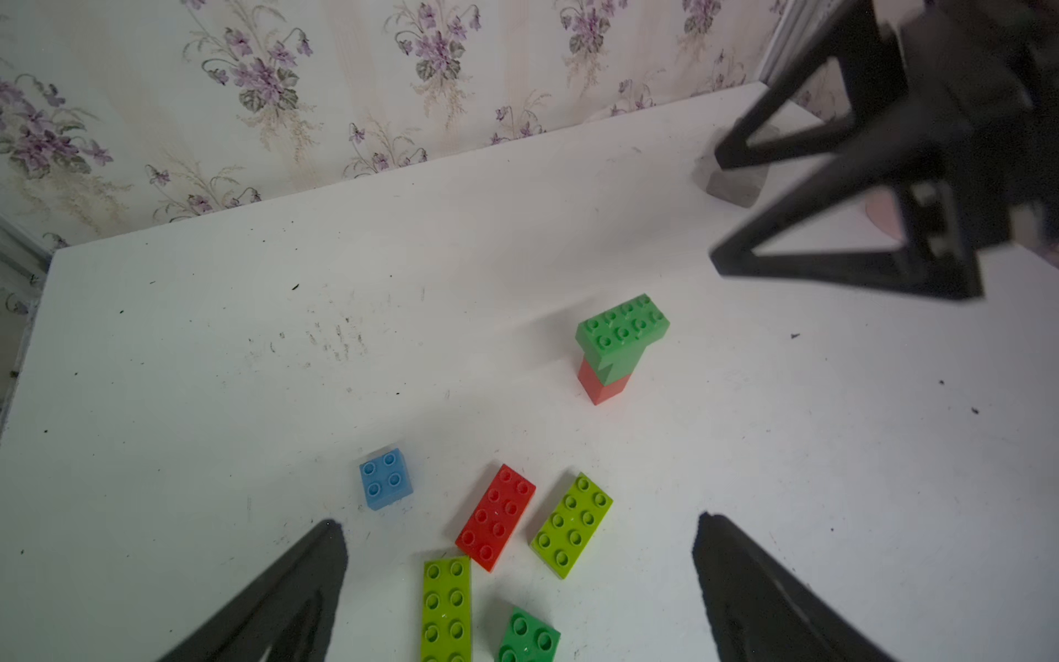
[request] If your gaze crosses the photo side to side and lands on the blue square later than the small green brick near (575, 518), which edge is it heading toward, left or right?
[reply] Left
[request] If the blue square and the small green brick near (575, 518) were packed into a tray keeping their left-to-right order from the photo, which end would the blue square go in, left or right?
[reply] Left
